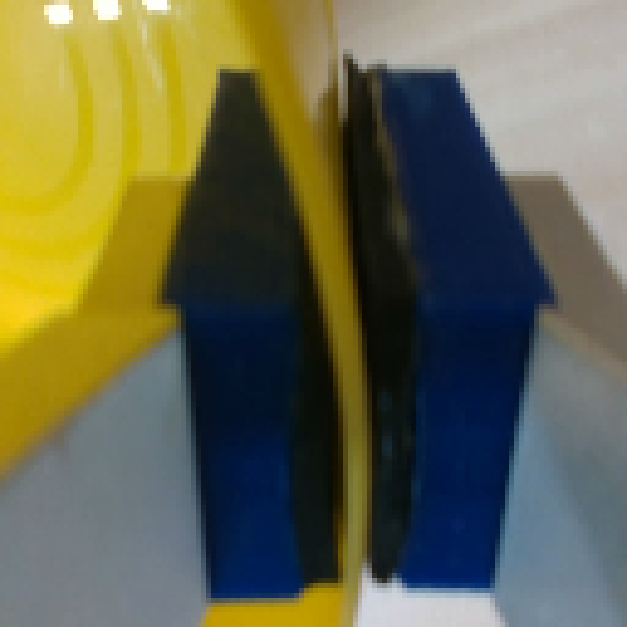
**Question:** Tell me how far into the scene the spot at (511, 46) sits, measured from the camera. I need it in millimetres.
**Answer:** 126 millimetres

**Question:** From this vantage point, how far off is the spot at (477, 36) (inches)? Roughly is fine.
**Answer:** 5 inches

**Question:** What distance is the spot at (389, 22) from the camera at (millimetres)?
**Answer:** 124 millimetres

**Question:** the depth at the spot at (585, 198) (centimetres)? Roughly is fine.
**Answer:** 14 centimetres

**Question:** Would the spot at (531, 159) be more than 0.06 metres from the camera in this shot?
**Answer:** Yes

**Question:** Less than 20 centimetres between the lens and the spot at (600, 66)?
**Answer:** Yes

